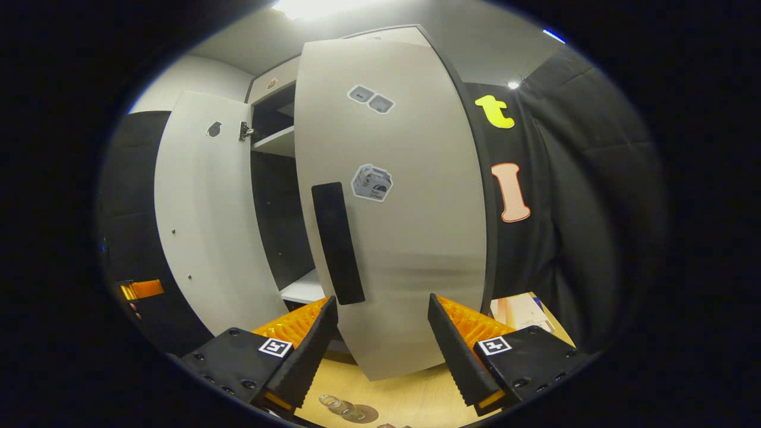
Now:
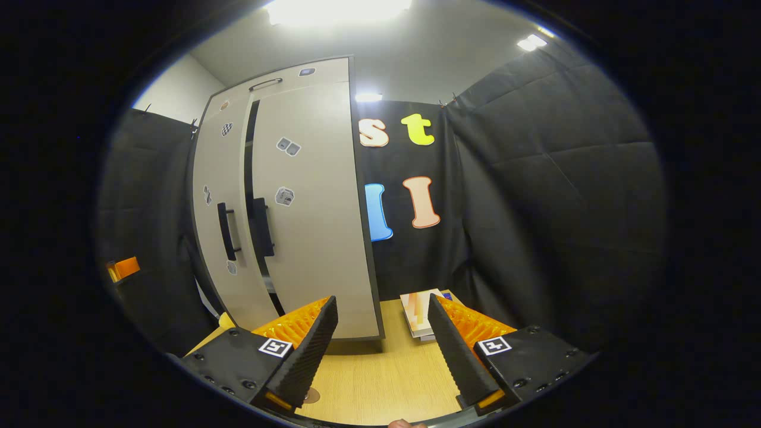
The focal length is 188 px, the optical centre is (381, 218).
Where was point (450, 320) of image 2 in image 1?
on the gripper
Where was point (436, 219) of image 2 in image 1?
[526, 211]
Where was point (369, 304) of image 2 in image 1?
hidden
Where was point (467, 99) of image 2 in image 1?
[538, 81]
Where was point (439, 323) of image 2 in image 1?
on the gripper
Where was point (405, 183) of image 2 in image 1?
[493, 170]
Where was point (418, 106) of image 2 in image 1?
[487, 87]
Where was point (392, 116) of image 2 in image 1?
[466, 96]
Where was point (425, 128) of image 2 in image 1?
[503, 110]
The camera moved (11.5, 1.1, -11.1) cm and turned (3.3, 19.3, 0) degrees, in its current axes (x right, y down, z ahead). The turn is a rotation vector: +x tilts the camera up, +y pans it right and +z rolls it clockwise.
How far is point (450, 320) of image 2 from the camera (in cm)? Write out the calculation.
Same point in image 1: it moves with the camera, so can't triangulate
Depth by eye ~ 9.8 cm
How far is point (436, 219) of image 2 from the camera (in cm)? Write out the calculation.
Same point in image 1: (526, 211)
Lens distortion: too large to triangulate
Depth by eye ~ 103.7 cm
